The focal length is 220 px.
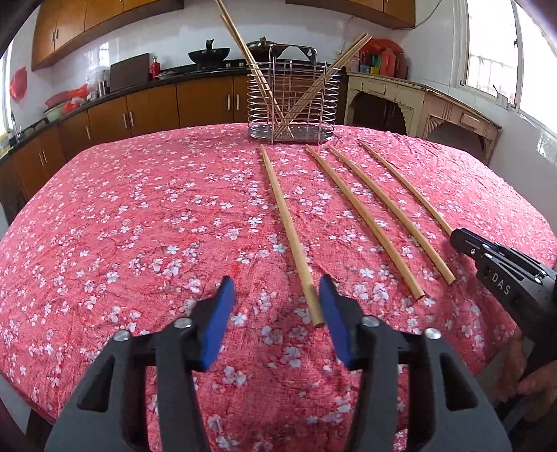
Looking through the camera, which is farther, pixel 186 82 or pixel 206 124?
pixel 206 124

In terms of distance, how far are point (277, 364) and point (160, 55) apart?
2155 mm

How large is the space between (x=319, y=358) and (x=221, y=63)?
174.1 centimetres

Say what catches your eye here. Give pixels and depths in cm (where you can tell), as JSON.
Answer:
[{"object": "wire utensil holder", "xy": [293, 99]}, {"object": "pink flowered tablecloth", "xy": [137, 226], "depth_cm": 16.4}]

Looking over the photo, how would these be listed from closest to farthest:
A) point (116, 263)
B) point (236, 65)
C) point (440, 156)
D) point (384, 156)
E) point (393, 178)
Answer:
point (116, 263)
point (393, 178)
point (384, 156)
point (440, 156)
point (236, 65)

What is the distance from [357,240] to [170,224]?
154mm

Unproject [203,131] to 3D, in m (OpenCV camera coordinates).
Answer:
(-0.145, -0.183, 0.376)

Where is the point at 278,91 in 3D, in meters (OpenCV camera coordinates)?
(0.000, -0.208, 0.291)

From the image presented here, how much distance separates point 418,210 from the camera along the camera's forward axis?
20.4 cm

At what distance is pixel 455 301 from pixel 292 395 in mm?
136

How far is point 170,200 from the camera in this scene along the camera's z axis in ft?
0.639

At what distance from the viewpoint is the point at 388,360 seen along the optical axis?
0.053 metres

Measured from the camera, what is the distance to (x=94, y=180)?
0.232 meters

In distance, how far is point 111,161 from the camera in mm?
284

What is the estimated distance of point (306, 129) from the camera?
32.3 centimetres

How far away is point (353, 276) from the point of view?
0.138 meters

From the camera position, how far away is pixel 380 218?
189mm

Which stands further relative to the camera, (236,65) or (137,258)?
(236,65)
